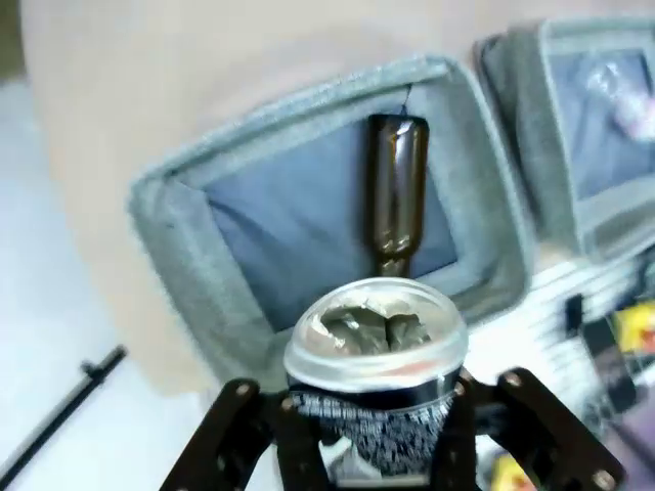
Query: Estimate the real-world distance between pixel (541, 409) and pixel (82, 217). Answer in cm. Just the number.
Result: 42.8
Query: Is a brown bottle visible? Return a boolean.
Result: true
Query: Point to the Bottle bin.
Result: (175, 240)
